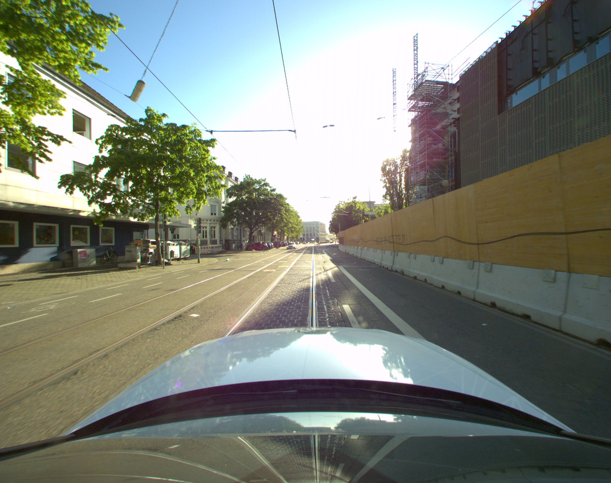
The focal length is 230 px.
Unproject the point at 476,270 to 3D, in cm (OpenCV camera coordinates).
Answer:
(437, 79, 601)

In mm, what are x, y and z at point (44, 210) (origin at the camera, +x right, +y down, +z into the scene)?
(-13319, -1494, 11460)

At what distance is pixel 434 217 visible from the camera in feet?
26.0

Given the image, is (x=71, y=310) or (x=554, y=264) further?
(x=71, y=310)

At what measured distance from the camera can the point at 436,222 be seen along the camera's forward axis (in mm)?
7788

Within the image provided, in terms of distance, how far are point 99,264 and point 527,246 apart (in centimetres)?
2073

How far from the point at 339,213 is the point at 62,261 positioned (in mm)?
55095

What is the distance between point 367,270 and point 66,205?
1826cm

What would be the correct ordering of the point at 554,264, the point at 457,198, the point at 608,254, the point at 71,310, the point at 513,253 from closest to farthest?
1. the point at 608,254
2. the point at 554,264
3. the point at 513,253
4. the point at 71,310
5. the point at 457,198

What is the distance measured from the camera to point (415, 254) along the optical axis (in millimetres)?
9490

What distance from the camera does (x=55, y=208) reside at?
469 inches

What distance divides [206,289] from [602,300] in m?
8.54

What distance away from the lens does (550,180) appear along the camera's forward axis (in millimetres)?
4071

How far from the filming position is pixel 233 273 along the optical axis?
10805 millimetres

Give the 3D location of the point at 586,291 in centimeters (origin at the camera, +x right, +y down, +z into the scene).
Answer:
(434, 80, 358)

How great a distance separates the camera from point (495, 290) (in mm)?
5324

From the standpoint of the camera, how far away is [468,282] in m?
6.26

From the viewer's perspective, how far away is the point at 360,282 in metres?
8.13

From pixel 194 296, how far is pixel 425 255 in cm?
810

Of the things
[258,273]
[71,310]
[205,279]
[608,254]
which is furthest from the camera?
[258,273]

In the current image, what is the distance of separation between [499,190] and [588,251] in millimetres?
2031

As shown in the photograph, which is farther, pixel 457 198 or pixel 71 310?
pixel 457 198

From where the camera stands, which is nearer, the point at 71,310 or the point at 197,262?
the point at 71,310
